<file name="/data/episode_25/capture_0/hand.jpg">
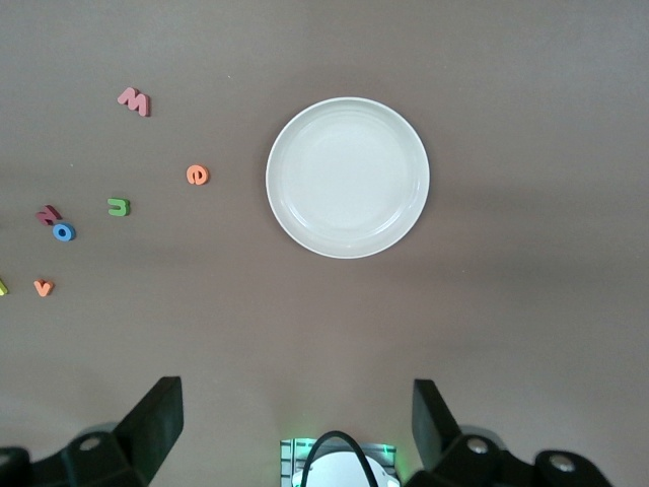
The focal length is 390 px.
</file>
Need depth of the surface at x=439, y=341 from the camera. 0.582 m
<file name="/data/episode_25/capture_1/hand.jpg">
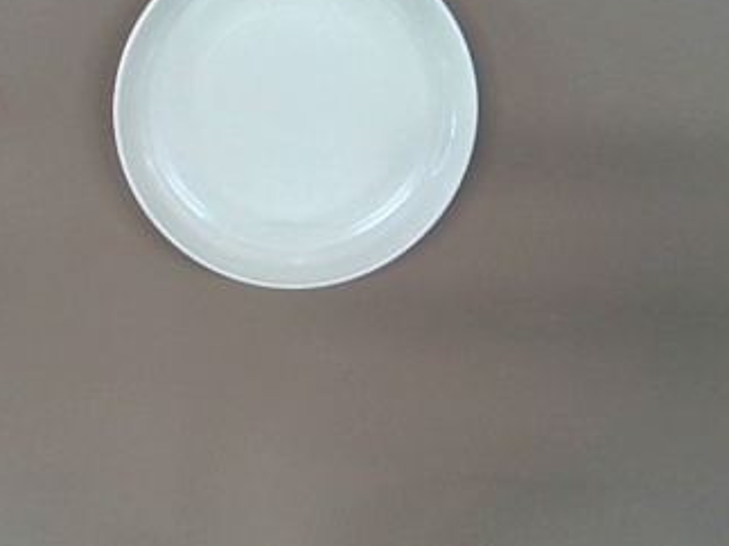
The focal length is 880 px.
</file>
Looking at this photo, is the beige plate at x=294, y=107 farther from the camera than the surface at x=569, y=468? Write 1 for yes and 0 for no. 0
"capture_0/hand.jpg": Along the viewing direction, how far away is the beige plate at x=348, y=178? 0.496 m
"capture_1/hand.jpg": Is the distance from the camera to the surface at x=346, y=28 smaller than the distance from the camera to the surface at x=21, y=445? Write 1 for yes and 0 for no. 1
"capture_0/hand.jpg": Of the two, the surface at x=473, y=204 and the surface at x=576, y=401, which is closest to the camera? The surface at x=473, y=204
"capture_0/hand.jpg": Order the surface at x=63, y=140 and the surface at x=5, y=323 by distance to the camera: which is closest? The surface at x=63, y=140
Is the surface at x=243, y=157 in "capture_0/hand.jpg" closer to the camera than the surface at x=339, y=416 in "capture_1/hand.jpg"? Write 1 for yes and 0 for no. 1
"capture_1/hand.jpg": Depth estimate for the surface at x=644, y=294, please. 0.560 m
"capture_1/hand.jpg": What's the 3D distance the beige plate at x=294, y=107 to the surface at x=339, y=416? 0.207 m
